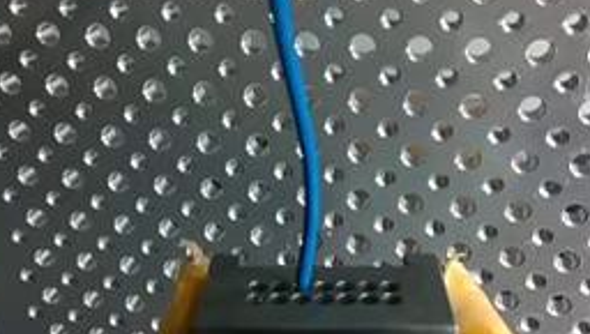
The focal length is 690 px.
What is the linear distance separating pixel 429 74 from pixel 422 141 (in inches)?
1.00

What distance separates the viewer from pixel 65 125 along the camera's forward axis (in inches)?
11.17

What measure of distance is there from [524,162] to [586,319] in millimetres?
72

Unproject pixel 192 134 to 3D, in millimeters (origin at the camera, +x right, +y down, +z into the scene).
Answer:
(-40, -13, 274)

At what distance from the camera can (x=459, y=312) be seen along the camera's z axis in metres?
0.117

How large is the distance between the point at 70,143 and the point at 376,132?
125 millimetres

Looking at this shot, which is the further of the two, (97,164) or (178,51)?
(97,164)

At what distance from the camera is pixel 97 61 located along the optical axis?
27.0 cm

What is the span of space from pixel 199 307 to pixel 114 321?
0.738 feet

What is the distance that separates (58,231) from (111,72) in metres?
0.080

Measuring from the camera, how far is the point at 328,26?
247 millimetres

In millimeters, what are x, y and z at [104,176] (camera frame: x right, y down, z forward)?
(-79, 4, 289)

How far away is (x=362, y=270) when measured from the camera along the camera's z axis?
0.395ft

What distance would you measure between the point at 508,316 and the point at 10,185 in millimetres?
216

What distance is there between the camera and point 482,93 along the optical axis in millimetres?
245

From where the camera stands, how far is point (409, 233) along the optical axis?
0.893 feet

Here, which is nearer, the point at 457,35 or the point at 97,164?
the point at 457,35

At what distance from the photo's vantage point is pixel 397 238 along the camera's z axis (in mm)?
274

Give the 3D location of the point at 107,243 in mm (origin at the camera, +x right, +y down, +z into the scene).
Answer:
(-83, 34, 306)

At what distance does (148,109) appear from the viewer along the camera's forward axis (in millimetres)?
273

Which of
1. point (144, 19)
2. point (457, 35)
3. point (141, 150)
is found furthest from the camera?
point (141, 150)

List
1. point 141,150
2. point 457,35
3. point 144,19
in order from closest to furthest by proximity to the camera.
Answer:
point 457,35, point 144,19, point 141,150

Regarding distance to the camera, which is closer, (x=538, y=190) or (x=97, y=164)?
(x=538, y=190)
